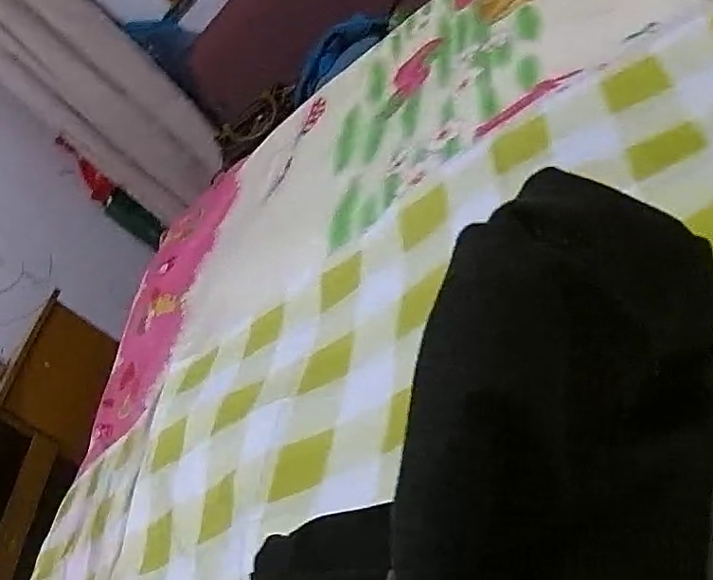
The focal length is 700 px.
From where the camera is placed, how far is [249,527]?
0.509 m

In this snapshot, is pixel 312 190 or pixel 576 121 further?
pixel 312 190

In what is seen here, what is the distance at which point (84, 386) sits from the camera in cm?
164.0

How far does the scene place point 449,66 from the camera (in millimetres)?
850

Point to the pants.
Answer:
(562,390)

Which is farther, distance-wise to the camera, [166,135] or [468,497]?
[166,135]

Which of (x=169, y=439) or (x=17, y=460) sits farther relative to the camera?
(x=17, y=460)

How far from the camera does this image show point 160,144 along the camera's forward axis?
242.0cm

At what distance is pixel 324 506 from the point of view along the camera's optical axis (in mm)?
463

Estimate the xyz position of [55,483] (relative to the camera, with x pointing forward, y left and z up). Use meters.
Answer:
(1.478, 0.699, -0.413)

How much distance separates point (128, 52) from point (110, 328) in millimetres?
964

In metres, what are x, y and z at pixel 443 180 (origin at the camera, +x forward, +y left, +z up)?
(0.645, -0.078, 0.102)

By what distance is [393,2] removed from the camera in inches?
79.46

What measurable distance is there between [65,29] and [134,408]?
1.812 meters

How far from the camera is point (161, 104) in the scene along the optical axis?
2359 mm

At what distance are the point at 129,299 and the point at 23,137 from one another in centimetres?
79.3

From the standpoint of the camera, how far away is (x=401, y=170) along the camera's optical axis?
0.751 metres

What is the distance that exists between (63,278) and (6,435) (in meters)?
0.959
